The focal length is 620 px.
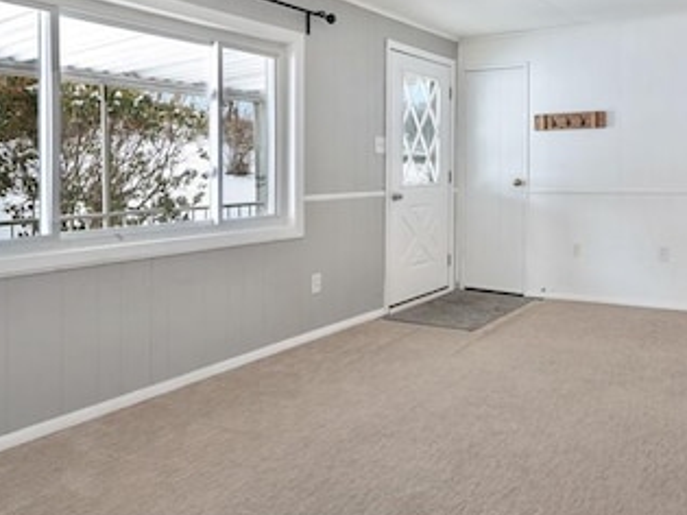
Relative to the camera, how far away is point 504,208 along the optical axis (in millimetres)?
5503

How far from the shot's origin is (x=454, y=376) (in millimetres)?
3480

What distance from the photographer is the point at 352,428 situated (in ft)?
9.49

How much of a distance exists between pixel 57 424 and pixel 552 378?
2.35m

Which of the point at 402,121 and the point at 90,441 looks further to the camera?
the point at 402,121

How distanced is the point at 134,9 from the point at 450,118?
310 cm

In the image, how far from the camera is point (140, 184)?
138 inches

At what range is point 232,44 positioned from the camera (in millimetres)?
3718

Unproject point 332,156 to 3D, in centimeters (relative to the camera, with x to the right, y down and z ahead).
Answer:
(-5, -72, 439)

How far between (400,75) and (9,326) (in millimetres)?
3169

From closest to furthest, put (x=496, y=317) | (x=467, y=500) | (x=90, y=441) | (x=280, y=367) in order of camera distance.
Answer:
(x=467, y=500), (x=90, y=441), (x=280, y=367), (x=496, y=317)

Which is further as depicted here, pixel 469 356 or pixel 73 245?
pixel 469 356

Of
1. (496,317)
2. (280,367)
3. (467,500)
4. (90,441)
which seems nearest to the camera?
(467,500)

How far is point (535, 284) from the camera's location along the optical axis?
540 cm

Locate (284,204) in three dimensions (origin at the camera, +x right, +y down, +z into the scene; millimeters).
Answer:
(-350, -362, 4159)

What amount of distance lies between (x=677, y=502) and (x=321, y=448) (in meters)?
1.37

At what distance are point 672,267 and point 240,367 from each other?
3.33 metres

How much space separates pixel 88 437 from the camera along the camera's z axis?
3.03m

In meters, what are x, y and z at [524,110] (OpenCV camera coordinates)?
(1.62, -1.32, 5.27)

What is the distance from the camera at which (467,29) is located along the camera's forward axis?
17.1 ft

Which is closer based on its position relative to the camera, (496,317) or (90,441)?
(90,441)

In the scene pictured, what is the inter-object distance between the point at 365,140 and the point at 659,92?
7.93 ft

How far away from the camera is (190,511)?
7.71ft
